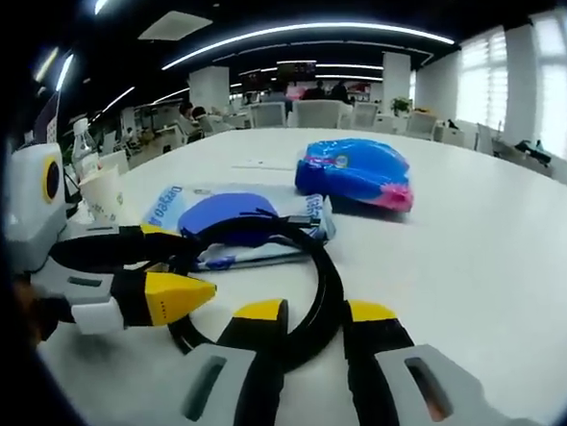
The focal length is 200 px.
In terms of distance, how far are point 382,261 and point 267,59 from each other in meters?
5.646

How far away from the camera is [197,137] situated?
9.937ft

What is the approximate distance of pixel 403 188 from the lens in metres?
0.191

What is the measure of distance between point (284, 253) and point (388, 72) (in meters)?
5.961

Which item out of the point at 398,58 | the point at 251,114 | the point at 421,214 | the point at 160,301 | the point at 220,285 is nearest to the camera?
the point at 160,301

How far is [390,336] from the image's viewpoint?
62mm

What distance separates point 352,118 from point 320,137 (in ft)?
6.188

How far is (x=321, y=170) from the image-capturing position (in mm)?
226

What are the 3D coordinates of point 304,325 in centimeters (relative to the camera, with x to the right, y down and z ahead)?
(1.1, 6.7, 10.7)

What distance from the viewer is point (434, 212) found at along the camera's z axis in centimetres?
21.3

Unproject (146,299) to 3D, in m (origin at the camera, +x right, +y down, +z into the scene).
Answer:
(-0.068, 0.041, 0.076)

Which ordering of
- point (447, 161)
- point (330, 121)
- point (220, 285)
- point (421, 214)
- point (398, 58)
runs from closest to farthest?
point (220, 285), point (421, 214), point (447, 161), point (330, 121), point (398, 58)

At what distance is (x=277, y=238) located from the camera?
17.6cm

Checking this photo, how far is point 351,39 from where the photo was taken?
10.925 ft

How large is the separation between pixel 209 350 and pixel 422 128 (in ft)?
10.459

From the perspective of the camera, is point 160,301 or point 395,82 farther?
point 395,82

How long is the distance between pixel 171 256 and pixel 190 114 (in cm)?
350.8

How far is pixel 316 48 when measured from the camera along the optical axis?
12.867 feet

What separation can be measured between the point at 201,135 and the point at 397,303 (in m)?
3.504

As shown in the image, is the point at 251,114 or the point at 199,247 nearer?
the point at 199,247

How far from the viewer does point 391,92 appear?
415.5cm

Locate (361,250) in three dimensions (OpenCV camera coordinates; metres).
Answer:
(0.070, 0.034, 0.170)

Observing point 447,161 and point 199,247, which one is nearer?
point 199,247
